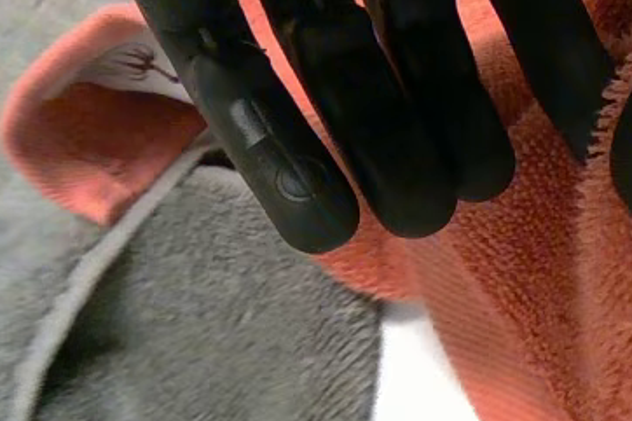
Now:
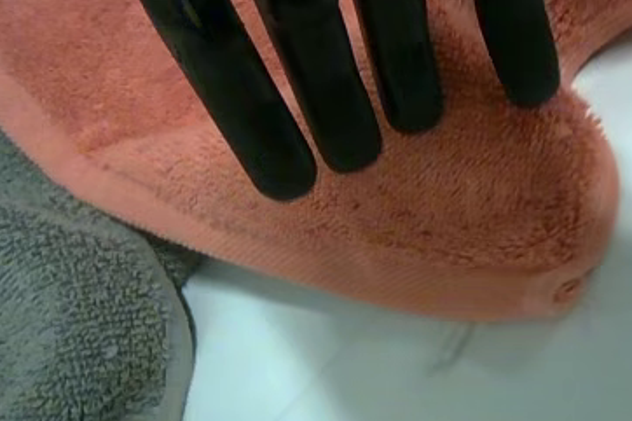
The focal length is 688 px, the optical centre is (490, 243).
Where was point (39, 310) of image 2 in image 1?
out of view
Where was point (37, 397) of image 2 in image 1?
out of view
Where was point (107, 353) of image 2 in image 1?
out of view
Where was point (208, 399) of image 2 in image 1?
out of view
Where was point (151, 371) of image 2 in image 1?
out of view
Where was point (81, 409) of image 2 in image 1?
out of view
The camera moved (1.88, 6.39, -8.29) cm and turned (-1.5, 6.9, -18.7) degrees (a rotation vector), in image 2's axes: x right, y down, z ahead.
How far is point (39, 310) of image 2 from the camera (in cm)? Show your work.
In image 1: out of view, so can't triangulate
Depth ≈ 19.8 cm
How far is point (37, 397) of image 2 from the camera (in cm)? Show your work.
In image 1: out of view, so can't triangulate
Depth ≈ 18.8 cm
